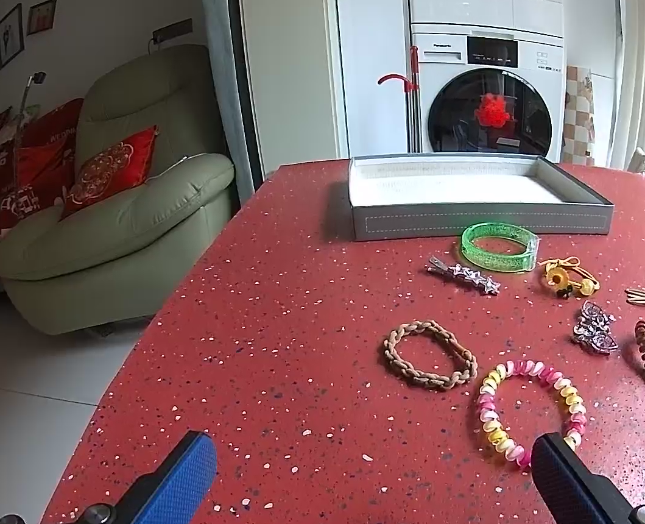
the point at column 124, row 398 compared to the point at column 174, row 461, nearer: The point at column 174, row 461
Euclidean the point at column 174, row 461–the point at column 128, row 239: 106.5 centimeters
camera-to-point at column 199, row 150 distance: 138.5 centimeters
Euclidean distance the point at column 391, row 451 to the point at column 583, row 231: 32.8 centimeters
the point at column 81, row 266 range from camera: 104.9 centimeters
